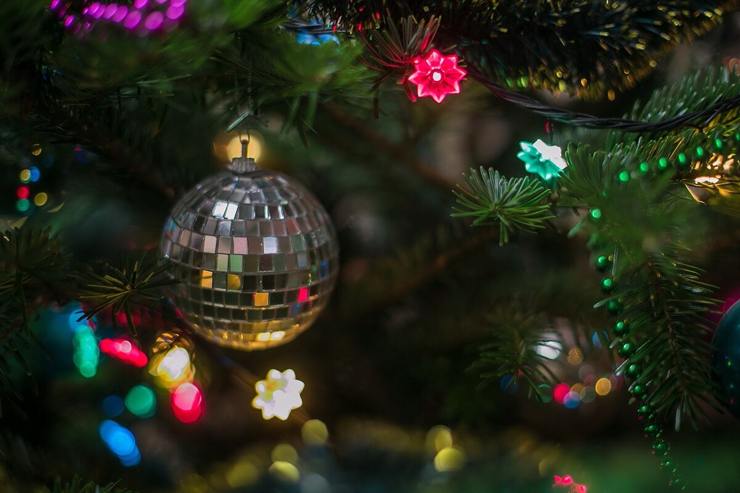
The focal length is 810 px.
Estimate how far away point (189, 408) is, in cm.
40.1
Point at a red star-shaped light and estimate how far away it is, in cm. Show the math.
Position in the image: (436, 75)
Endpoints: (408, 77), (467, 73)
Size in the image = √((467 − 408)² + (77 − 73)²) = 59 px
Physical size ≈ 1.8 cm
Depth = focal length × physical size / size in the image = 810 × 1.8 / 59 = 24.7 cm
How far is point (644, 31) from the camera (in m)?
0.27
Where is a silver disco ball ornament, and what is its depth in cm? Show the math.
Position in the image: (250, 256)
Endpoints: (229, 165), (271, 345)
Size in the image = √((271 − 229)² + (345 − 165)²) = 185 px
Physical size ≈ 6.4 cm
Depth = focal length × physical size / size in the image = 810 × 6.4 / 185 = 28.0 cm
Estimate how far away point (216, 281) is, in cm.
27.8
